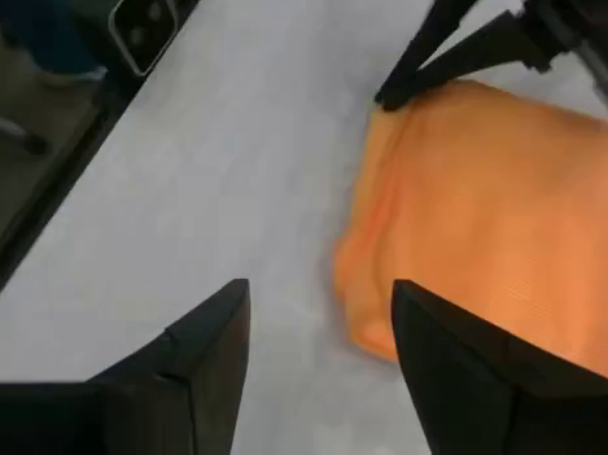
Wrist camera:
if the hand moves 200 mm straight ahead, does it still fall short of the towel at pixel x=515, y=209
Return JSON. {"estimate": false}
Is the towel at pixel x=515, y=209 leftward or rightward of the gripper? Return JSON. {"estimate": "right"}
